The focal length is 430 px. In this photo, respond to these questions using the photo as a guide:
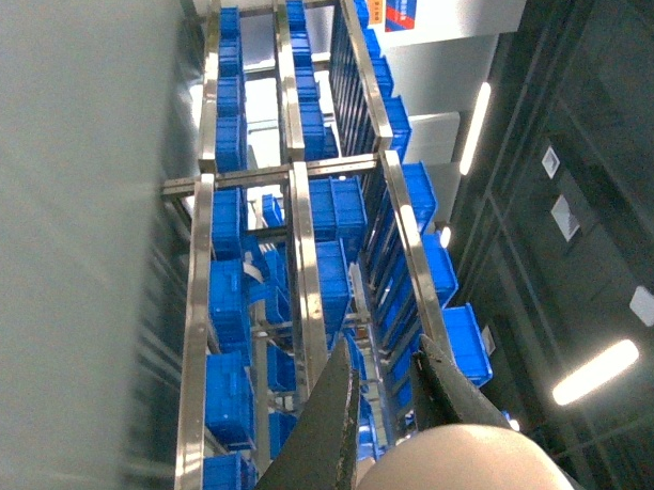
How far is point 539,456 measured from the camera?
0.197 ft

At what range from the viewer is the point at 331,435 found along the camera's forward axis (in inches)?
2.61

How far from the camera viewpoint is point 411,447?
9.7 centimetres

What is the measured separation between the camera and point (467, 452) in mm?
65

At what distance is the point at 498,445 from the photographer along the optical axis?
0.063 m

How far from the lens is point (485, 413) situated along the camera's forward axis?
0.233ft

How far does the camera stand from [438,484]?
7.8 centimetres

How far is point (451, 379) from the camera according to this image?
80 mm
